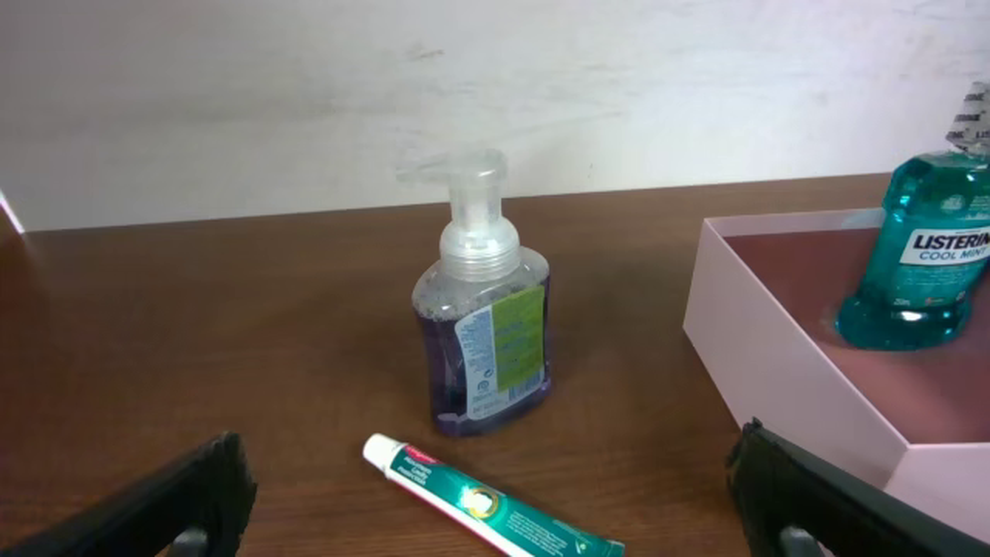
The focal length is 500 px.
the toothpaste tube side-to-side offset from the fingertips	Right 0.4 inches.
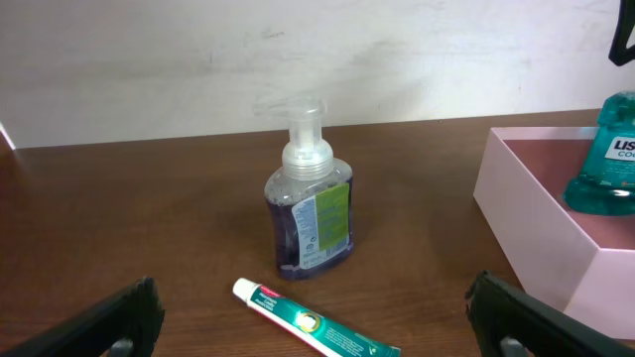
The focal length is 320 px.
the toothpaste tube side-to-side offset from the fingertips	Right 0.4 inches.
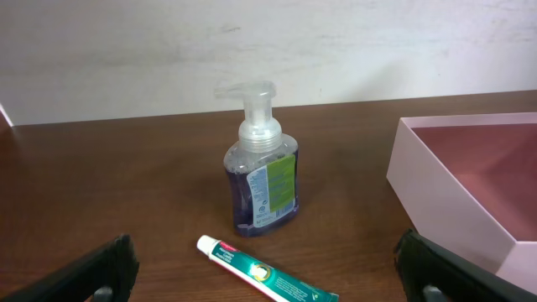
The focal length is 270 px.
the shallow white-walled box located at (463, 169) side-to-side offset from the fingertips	Right 10.5 inches.
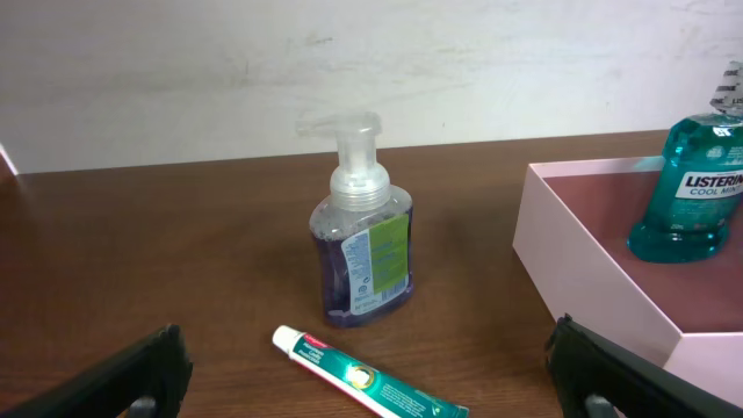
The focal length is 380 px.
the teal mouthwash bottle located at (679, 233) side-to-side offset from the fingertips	Right 10.7 inches.
